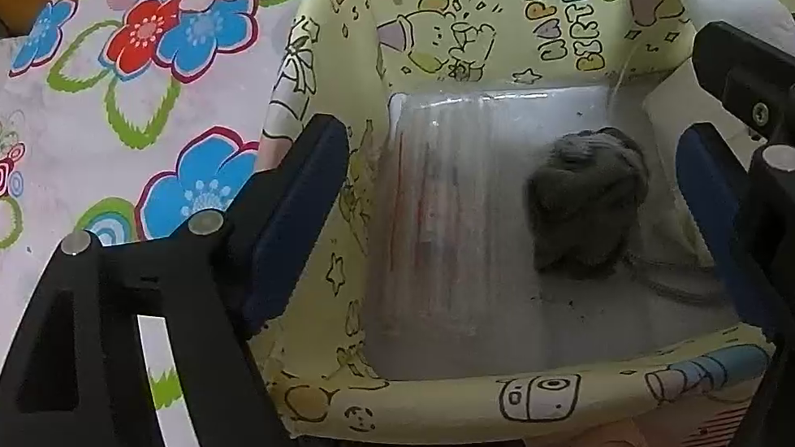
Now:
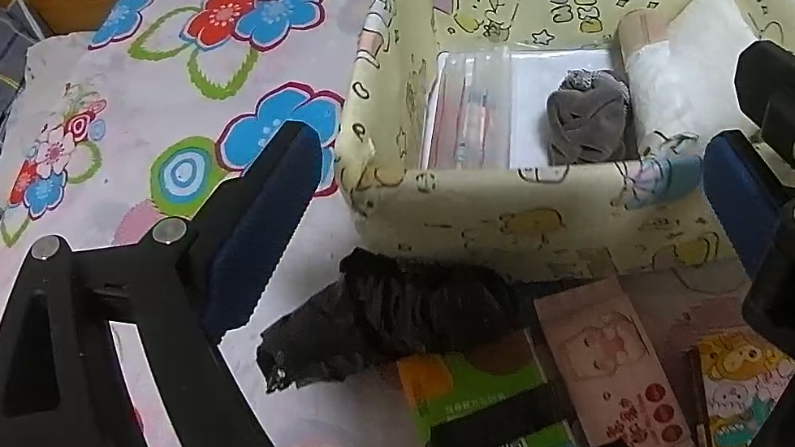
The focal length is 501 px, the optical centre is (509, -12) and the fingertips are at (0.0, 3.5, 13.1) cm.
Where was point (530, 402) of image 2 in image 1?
out of view
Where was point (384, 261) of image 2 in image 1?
[330, 440]
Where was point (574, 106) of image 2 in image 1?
[561, 193]
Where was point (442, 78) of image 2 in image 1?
[398, 133]
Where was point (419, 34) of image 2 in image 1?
[360, 87]
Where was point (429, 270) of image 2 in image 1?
out of view
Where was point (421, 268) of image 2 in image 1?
[376, 446]
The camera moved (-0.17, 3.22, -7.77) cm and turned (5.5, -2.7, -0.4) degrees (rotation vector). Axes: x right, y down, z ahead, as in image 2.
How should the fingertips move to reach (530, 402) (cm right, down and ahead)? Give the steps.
In image 1: out of view, so can't triangulate
Depth by eye ≈ 13.8 cm
Right of the camera ≈ 0.8 cm
Down from the camera ≈ 15.3 cm
Offset = (right, down, depth) − fingertips = (0.8, 15.3, 13.8) − (0.0, 3.5, 13.1) = (0.8, 11.8, 0.7) cm
Is that point where the fingertips would close? no
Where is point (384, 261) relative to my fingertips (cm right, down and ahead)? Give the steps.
In image 1: (330, 440)
Lens distortion: too large to triangulate
Depth by eye ≈ 16.7 cm
Right of the camera ≈ -4.8 cm
Down from the camera ≈ 10.4 cm
Offset = (right, down, depth) − fingertips = (-4.8, 10.4, 16.7) − (0.0, 3.5, 13.1) = (-4.8, 6.9, 3.6) cm
Is that point where the fingertips would close? no
